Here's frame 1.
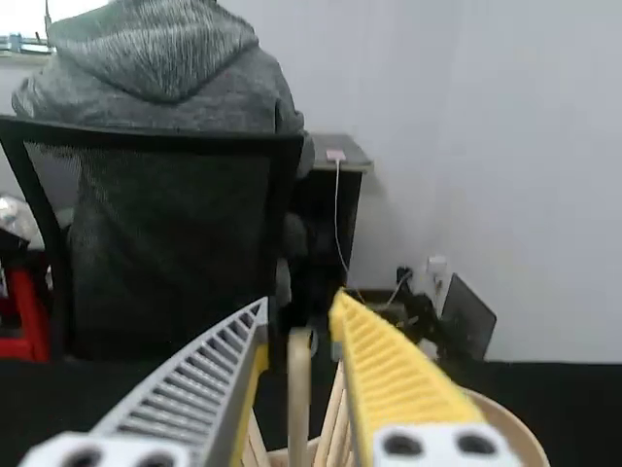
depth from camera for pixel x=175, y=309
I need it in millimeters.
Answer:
802 mm
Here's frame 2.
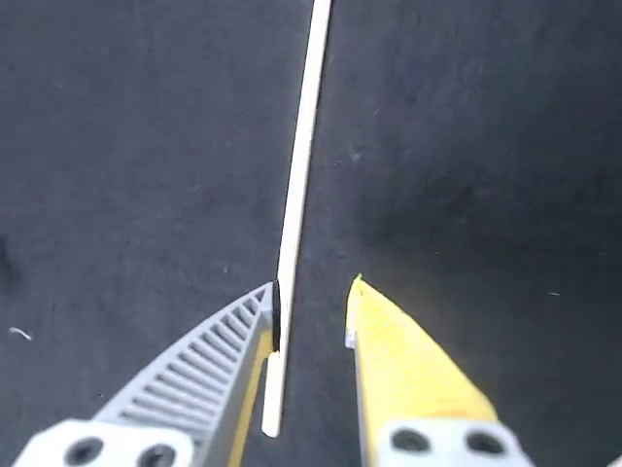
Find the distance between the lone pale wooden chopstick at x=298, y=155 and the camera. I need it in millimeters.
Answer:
164 mm
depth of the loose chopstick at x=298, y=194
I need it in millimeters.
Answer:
166 mm
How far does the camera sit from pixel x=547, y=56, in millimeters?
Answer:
146 mm
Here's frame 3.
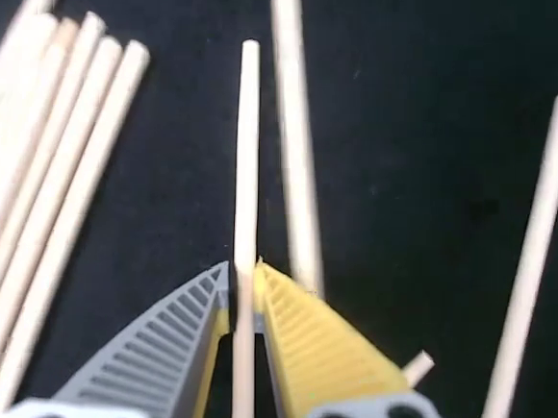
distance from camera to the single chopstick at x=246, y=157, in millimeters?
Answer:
125 mm
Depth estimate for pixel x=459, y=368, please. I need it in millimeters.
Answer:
128 mm
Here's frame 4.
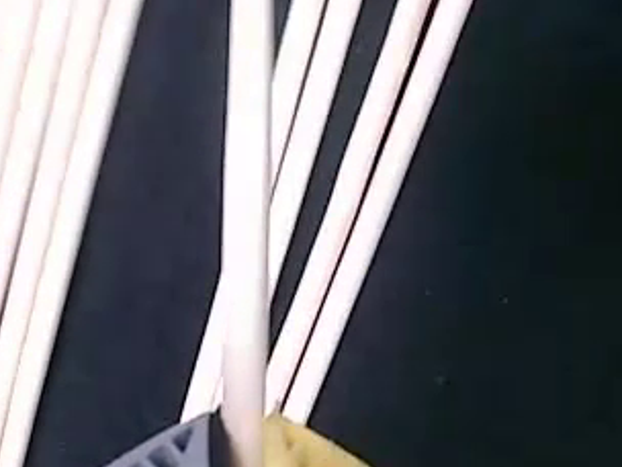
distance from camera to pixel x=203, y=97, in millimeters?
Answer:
175 mm
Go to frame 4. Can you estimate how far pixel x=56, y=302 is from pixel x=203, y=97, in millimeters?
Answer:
50 mm
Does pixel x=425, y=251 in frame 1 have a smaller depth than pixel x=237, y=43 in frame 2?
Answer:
no
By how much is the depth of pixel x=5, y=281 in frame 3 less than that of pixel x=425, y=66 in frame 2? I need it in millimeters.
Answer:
33 mm
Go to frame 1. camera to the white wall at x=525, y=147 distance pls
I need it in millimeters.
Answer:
1092 mm
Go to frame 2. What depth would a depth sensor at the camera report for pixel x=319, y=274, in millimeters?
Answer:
168 mm
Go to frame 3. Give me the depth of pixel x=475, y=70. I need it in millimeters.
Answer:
129 mm
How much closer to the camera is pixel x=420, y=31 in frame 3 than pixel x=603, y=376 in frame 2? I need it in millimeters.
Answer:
26 mm
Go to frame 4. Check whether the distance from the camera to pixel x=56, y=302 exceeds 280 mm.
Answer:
no
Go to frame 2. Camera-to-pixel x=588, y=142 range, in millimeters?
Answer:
147 mm
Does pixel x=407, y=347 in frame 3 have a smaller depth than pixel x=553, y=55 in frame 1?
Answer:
yes
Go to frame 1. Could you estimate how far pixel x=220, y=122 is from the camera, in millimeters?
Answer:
688 mm
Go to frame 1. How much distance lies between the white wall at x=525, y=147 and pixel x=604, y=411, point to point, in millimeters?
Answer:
772 mm
